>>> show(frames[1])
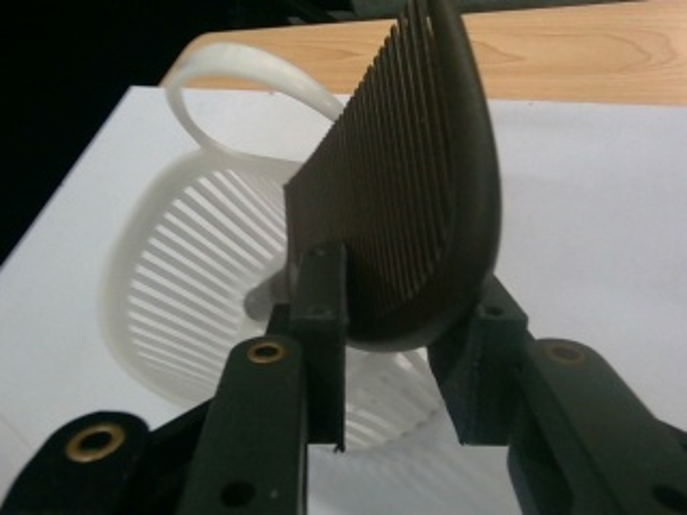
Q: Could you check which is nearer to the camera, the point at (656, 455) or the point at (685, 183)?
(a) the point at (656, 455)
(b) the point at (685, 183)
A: (a) the point at (656, 455)
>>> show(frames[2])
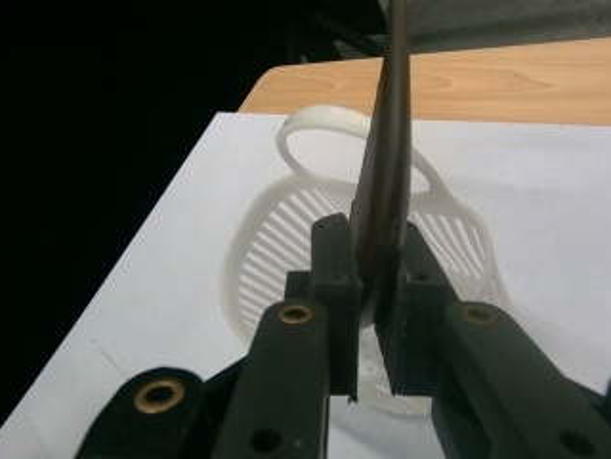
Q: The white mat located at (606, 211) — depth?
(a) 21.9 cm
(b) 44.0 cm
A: (a) 21.9 cm
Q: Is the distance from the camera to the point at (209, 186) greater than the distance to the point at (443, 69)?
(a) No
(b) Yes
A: (b) Yes
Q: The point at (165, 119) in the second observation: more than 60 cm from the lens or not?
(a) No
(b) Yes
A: (b) Yes
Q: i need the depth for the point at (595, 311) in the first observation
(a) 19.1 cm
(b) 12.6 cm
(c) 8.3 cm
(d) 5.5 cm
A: (a) 19.1 cm
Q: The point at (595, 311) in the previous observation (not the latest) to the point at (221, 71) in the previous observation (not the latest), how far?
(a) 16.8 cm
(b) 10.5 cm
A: (a) 16.8 cm
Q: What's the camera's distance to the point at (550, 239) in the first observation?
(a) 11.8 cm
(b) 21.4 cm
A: (b) 21.4 cm
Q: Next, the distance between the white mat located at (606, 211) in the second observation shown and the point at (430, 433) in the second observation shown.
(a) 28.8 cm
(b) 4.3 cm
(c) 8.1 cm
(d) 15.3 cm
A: (d) 15.3 cm
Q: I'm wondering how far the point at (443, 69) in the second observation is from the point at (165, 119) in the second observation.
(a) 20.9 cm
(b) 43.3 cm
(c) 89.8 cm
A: (c) 89.8 cm
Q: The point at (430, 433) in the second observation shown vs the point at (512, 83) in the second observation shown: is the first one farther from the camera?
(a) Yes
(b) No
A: (b) No
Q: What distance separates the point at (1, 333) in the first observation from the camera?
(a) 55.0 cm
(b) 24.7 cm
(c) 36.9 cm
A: (c) 36.9 cm
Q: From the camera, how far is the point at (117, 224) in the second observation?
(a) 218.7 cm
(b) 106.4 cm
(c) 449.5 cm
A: (b) 106.4 cm
